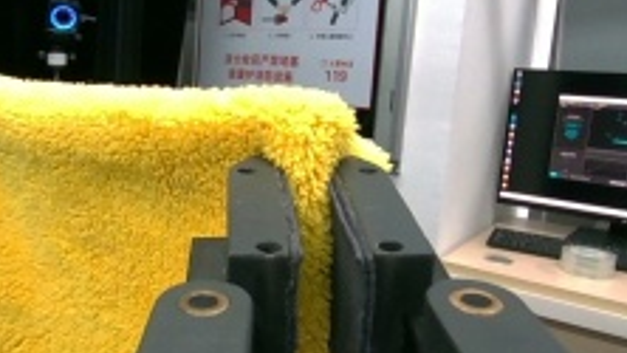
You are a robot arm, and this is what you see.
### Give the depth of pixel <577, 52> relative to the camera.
1.81 m

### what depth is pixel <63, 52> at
1.36 m

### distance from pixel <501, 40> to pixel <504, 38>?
0.02 m

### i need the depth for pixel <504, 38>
1.56 m

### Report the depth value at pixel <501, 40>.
1.55 m

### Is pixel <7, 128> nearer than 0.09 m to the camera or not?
Nope

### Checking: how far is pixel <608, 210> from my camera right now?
1.58 m

